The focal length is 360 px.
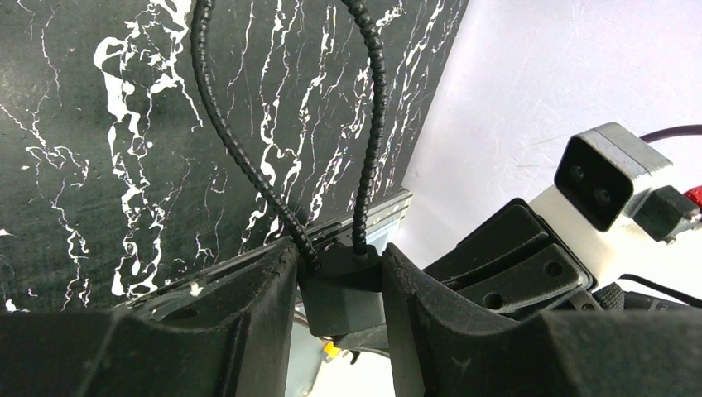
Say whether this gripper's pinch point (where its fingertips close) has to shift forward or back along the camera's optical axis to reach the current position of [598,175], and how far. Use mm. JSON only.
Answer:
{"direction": "forward", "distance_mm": 24}

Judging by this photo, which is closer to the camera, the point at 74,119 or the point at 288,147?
the point at 74,119

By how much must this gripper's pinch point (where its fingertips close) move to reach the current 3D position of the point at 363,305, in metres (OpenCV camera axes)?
(0.010, 0.024, -0.007)

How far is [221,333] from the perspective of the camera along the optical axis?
0.053 m

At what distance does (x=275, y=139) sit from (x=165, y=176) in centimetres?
11.6

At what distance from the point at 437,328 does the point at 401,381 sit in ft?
0.124

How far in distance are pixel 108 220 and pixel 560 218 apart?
0.980 ft

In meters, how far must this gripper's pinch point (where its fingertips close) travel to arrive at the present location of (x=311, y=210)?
0.338

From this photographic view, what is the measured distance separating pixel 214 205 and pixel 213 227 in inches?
1.04

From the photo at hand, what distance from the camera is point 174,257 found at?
1.075 feet

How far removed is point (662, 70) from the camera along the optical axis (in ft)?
1.607

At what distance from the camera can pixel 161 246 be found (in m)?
0.310

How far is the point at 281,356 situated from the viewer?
0.331 feet

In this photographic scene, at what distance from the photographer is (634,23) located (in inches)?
19.49

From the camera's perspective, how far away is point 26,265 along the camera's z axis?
0.751ft

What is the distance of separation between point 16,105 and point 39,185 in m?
0.050

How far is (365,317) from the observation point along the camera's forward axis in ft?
0.476

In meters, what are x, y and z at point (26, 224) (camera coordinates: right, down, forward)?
(-0.196, 0.014, 0.218)

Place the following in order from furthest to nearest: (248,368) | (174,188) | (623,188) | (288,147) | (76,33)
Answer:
(288,147), (174,188), (76,33), (623,188), (248,368)

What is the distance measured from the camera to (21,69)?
183mm

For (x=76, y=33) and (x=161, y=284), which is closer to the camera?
(x=76, y=33)

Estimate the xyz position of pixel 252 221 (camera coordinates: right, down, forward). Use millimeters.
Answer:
(-101, 21, 395)

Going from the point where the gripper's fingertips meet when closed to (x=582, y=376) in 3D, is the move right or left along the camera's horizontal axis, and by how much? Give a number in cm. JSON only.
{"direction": "right", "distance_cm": 2.3}

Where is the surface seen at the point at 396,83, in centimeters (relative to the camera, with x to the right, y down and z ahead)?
(7.3, -16.9, 50.7)

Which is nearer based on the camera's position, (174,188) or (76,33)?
(76,33)

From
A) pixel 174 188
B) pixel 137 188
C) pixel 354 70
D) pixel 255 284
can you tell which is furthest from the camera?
pixel 354 70

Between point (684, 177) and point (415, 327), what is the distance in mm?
638
